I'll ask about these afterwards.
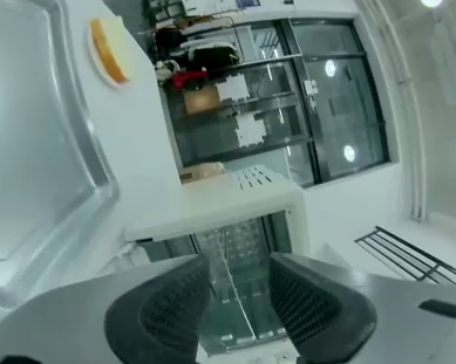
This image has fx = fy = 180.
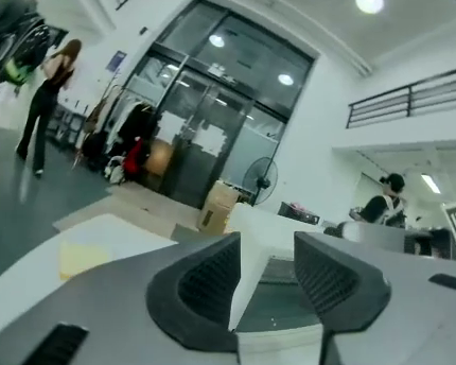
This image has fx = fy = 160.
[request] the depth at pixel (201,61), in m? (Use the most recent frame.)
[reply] 2.85m
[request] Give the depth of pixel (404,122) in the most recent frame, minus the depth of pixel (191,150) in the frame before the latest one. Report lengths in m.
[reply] -1.71m
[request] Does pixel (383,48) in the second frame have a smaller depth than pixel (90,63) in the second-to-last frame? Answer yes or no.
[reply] No
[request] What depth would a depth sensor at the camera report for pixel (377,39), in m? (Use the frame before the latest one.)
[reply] 2.37m
